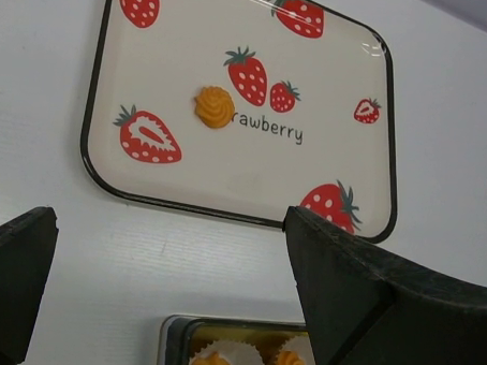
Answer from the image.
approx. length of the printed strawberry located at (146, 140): 6.7 centimeters
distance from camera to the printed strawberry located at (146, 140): 37.1 centimeters
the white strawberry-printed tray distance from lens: 41.6 centimeters
